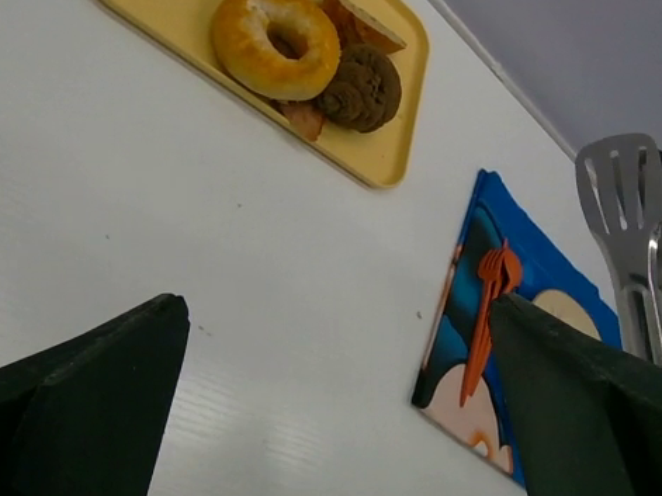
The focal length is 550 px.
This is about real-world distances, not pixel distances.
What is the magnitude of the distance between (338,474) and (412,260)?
198mm

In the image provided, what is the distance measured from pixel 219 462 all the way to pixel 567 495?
293 mm

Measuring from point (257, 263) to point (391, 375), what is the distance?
153 millimetres

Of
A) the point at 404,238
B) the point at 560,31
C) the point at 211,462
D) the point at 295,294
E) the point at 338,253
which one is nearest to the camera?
the point at 211,462

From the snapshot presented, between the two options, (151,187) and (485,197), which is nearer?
(151,187)

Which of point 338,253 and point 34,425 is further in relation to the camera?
point 338,253

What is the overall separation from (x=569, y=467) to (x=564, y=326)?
2.9 cm

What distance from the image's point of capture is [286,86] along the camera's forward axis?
391mm

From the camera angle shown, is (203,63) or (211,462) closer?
(211,462)

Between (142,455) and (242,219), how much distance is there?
0.29 metres

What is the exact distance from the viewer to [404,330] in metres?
0.48

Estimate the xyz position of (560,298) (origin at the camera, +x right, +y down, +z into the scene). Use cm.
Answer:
(26.6, 5.9, 62.4)

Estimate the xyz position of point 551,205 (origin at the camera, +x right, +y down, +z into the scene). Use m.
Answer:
(0.288, -0.055, 0.702)

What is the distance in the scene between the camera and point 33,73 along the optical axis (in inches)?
12.95

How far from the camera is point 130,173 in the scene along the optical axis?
1.162 ft

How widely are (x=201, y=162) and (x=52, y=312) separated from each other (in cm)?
13.9

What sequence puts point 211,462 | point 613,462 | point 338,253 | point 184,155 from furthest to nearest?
point 338,253 → point 184,155 → point 211,462 → point 613,462

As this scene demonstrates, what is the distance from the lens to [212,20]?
1.361ft

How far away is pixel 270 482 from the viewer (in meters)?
0.37

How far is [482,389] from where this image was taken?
527 mm

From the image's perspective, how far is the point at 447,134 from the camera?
1.921 ft

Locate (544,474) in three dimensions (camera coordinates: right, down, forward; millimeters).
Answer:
(43, 46, 109)

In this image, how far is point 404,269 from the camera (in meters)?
0.50
